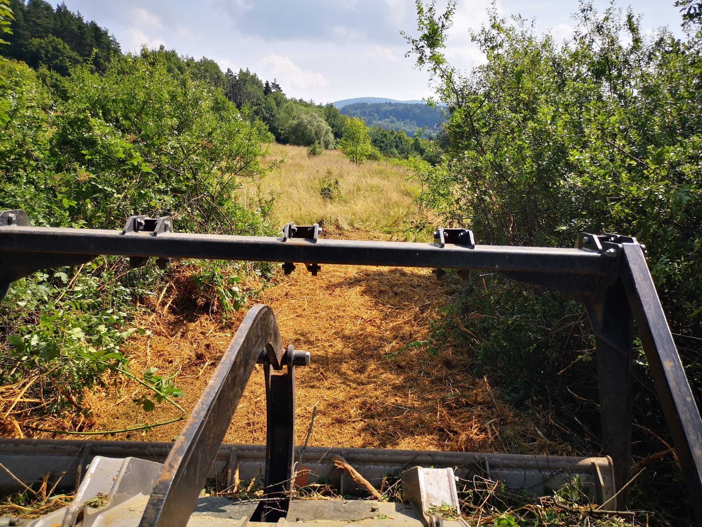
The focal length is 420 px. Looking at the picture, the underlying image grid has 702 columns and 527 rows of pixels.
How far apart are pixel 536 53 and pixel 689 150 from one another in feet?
12.4

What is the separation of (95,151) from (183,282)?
2.15 metres

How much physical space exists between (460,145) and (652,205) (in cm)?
371

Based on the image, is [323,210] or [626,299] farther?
[323,210]

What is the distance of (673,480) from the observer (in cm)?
251

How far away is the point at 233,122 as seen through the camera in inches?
303

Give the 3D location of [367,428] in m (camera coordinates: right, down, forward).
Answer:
(0.14, 1.40, 3.58)

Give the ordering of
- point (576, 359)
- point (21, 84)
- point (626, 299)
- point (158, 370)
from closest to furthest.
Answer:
point (626, 299)
point (576, 359)
point (158, 370)
point (21, 84)

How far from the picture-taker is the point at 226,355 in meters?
1.15

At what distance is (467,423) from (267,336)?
2.57 metres

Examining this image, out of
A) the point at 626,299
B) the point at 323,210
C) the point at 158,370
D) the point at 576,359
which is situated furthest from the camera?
the point at 323,210

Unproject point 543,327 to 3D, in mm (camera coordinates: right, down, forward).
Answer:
(1617, 539, 3543)

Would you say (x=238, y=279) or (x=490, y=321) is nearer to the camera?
(x=490, y=321)

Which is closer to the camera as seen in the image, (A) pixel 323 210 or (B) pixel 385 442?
(B) pixel 385 442

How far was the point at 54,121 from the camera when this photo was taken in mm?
5852

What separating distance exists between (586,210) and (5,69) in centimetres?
806

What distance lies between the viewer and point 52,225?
13.8ft

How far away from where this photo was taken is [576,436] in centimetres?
314

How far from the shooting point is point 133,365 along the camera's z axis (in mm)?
4254

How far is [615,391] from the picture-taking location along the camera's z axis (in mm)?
1796

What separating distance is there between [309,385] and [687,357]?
3.06m

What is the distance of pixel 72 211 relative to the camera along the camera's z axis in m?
5.04

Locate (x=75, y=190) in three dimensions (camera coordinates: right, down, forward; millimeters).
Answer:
(-3293, -868, 5043)
